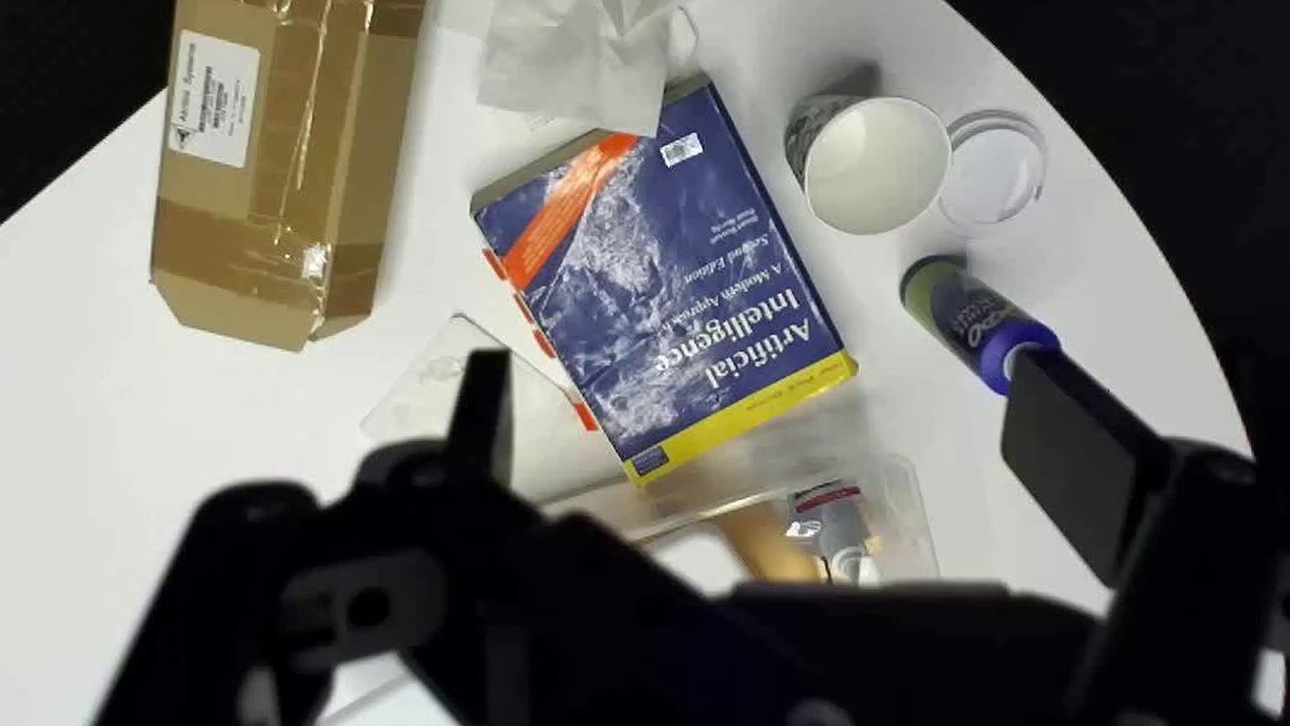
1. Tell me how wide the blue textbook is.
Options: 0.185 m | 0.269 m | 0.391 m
0.185 m
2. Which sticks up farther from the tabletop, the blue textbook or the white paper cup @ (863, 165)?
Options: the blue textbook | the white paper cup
the white paper cup
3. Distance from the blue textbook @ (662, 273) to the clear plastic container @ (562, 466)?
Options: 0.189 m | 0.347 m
0.189 m
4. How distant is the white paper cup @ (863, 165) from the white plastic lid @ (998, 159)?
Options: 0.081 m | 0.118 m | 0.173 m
0.118 m
